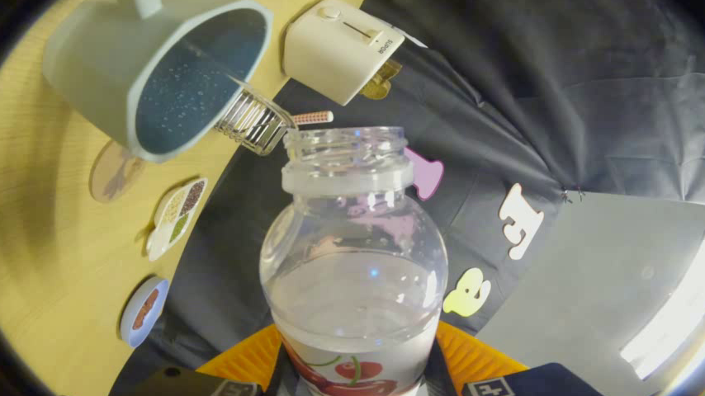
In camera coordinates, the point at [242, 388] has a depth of 2.4in.
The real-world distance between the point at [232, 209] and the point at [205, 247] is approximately 6.0in.
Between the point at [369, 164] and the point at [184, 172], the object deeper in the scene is the point at [184, 172].
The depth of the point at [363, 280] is 3.1in.
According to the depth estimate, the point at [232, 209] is 27.6in from the camera.
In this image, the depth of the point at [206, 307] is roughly 26.5in.
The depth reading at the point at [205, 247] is 26.7in.
